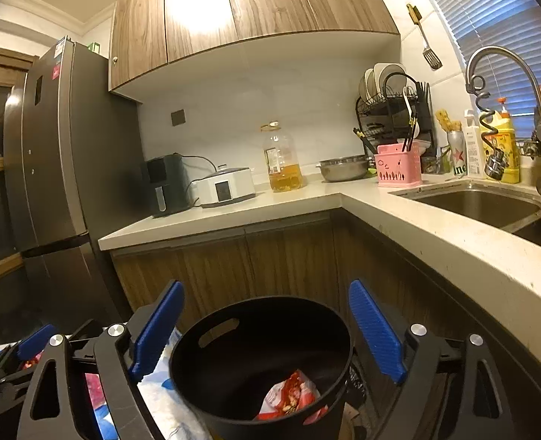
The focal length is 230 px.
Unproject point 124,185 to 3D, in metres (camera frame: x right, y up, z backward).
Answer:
(-0.767, 0.185, -1.042)

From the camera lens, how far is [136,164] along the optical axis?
3.840 ft

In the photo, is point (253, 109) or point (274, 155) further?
point (253, 109)

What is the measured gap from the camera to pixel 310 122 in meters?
1.228

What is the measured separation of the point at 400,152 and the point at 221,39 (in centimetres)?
89.6

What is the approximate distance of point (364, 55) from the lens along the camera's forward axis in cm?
107.4

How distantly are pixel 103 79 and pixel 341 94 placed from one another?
53.17 inches

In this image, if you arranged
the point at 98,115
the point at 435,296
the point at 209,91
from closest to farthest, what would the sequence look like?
the point at 435,296
the point at 98,115
the point at 209,91

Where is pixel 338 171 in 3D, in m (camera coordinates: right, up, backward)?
(0.322, 0.229, -1.048)

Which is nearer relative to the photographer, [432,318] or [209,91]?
[432,318]

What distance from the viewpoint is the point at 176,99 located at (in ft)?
3.954

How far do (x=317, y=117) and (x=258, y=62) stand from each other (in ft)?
1.529

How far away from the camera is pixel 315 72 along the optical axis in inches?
45.44

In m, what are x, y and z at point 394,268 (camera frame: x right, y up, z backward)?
(0.265, -0.102, -0.438)

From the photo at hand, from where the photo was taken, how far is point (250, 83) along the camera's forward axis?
1182mm

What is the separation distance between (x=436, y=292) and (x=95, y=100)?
55.48 inches

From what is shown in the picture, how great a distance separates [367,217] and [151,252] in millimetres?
762

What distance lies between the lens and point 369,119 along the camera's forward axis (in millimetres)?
1181

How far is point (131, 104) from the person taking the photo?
3.677ft

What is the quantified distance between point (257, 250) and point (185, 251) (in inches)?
10.48

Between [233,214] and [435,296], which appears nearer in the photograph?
[435,296]

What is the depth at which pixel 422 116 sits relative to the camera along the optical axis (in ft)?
2.654

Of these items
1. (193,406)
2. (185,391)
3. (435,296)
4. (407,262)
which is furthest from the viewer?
(407,262)
